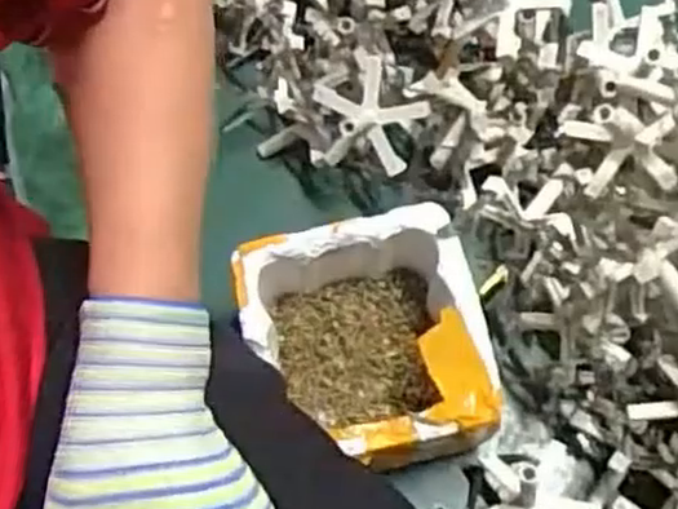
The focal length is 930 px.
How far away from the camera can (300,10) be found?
0.967 meters

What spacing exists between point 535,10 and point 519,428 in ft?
1.252

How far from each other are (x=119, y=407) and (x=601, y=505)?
0.558 meters

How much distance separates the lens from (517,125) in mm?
866

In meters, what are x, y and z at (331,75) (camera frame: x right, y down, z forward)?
(-0.008, -0.181, 0.940)

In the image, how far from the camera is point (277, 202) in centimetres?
97.6

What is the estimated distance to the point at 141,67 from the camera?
1.275ft

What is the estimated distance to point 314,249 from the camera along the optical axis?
79.7 centimetres

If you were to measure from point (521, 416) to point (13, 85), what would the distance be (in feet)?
1.793

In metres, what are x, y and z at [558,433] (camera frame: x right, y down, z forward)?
(0.198, 0.161, 0.846)

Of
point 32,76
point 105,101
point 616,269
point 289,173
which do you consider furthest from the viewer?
point 289,173

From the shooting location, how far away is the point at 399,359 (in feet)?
2.833

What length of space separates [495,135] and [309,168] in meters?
0.197

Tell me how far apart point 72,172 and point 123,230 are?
502 mm

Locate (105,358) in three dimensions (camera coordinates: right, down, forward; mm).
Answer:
(-93, 41, 365)

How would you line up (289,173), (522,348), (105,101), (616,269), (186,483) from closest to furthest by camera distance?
(186,483)
(105,101)
(616,269)
(522,348)
(289,173)

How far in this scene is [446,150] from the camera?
2.875 ft

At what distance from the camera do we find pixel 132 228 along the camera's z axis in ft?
1.232

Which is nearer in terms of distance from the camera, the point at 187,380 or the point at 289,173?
the point at 187,380

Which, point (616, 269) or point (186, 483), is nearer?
point (186, 483)

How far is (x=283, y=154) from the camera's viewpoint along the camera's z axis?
96.7cm

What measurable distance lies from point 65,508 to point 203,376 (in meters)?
0.078

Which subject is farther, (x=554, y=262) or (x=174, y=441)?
(x=554, y=262)
